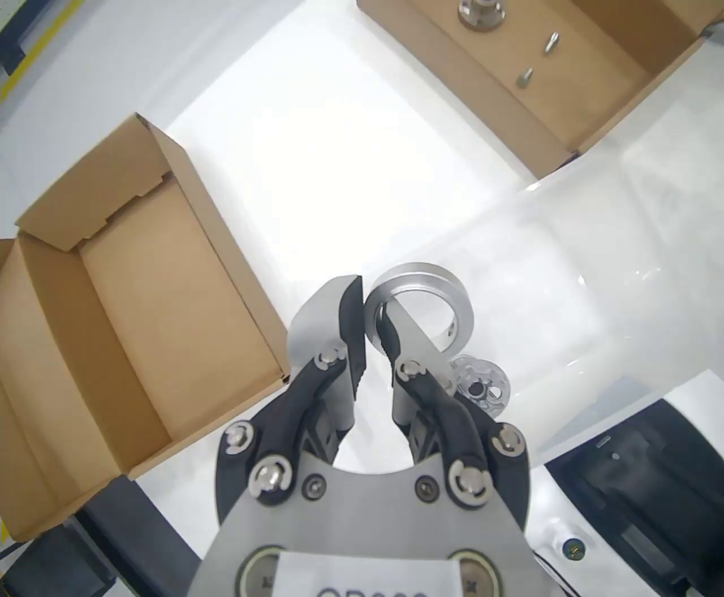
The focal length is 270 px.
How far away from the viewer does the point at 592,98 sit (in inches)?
10.91

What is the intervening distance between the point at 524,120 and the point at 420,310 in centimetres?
20.7

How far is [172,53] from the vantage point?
1.089 feet

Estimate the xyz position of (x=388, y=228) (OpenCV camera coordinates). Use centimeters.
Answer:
(3.7, -8.1, 30.5)

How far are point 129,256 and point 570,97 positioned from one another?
0.565 metres

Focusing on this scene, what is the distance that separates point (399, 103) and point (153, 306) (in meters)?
0.388

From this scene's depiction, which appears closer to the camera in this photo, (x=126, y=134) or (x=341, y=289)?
(x=341, y=289)

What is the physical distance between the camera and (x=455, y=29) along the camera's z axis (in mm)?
292

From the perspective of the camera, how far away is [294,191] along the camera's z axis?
0.317 m

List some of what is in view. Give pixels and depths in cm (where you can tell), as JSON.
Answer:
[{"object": "flanged disc", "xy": [481, 387], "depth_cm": 23.9}, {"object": "clear sheet", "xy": [565, 255]}, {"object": "ring", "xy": [455, 317]}]

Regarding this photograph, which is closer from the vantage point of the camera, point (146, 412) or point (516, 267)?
point (516, 267)

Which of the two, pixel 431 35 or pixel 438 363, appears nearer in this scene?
pixel 438 363

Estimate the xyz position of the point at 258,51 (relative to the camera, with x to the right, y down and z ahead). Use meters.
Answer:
(-0.119, -0.307, 0.316)

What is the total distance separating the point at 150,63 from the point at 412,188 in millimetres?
397

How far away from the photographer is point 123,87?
34.1 centimetres

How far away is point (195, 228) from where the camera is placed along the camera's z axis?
0.328 meters

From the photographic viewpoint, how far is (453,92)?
0.295 m

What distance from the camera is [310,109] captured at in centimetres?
31.3
